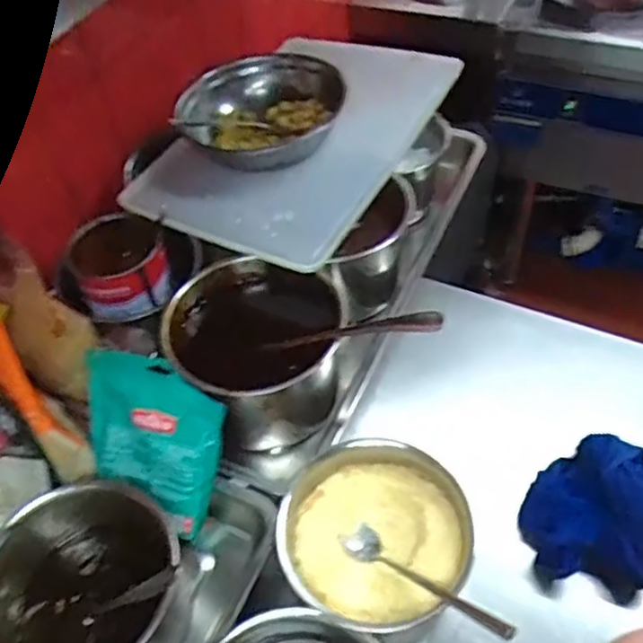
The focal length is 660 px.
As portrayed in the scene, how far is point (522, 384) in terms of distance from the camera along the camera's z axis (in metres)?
0.849

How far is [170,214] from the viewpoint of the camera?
72.1 cm

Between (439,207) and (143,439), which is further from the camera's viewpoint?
(439,207)

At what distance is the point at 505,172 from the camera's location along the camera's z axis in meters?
1.633

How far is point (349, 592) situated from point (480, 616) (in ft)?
0.435

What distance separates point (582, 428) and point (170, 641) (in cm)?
55.4

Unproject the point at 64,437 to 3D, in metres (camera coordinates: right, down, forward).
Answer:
(-0.220, 0.099, 0.567)

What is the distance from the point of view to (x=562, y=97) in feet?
4.373

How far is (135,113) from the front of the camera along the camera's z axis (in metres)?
0.842

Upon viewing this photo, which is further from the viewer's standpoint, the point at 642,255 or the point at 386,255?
the point at 642,255

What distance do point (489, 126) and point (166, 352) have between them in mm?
1094

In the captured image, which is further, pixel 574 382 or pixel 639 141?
pixel 639 141

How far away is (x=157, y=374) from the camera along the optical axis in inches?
22.97

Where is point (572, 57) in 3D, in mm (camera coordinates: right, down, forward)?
(475, -498, 1257)

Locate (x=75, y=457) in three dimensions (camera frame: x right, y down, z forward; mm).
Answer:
(-217, 120, 587)

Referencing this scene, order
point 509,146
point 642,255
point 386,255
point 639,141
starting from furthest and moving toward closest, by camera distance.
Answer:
point 642,255 > point 509,146 > point 639,141 > point 386,255

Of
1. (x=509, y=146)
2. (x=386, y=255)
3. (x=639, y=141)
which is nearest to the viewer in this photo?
(x=386, y=255)

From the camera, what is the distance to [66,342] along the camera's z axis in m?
0.639

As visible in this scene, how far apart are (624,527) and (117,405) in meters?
0.461

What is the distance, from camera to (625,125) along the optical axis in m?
1.332

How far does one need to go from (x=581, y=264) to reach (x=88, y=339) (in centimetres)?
156.3

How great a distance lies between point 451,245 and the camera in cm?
162.0

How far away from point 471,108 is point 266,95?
752mm
